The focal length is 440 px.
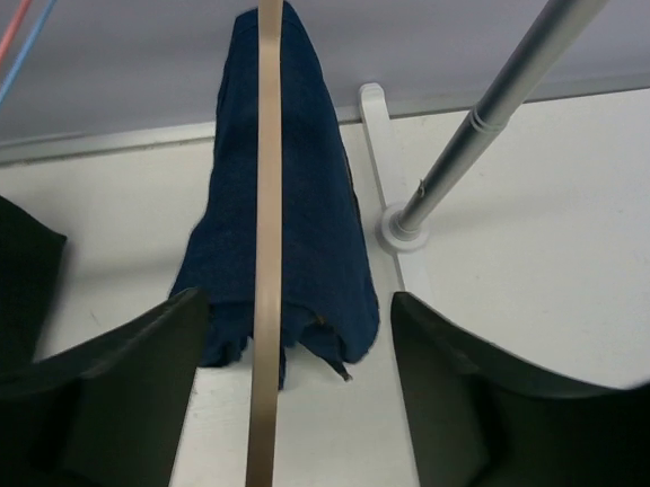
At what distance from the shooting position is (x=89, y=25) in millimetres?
379

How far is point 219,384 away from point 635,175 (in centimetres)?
56.9

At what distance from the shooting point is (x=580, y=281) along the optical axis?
518mm

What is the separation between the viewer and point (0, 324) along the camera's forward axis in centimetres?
37.6

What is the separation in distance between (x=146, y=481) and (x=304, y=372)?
0.377 m

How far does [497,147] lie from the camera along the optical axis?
0.563 metres

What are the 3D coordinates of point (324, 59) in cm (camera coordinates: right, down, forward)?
(-0.1, -19.9, 47.6)

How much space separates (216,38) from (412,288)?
322 mm

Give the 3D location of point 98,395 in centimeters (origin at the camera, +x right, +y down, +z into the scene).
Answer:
(-4.0, 2.7, 7.6)

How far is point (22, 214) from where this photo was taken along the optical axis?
1.319 ft

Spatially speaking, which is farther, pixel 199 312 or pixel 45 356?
pixel 45 356

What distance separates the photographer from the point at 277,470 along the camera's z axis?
0.434 meters

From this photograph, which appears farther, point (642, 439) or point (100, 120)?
point (100, 120)

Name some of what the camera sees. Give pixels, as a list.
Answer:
- trousers (319, 220)
- bar (268, 298)

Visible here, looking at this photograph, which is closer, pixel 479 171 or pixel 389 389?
pixel 389 389

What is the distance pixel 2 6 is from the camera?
1.137ft

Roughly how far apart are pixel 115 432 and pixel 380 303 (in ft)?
1.383

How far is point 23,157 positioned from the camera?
1.671 feet
